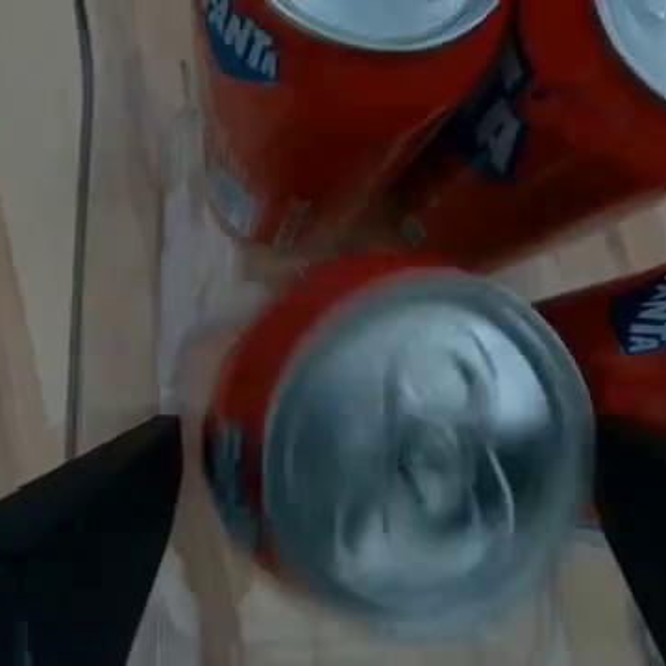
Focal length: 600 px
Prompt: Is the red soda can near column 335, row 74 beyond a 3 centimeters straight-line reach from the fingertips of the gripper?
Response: yes

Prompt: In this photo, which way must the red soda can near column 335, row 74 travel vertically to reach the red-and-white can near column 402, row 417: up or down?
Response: down

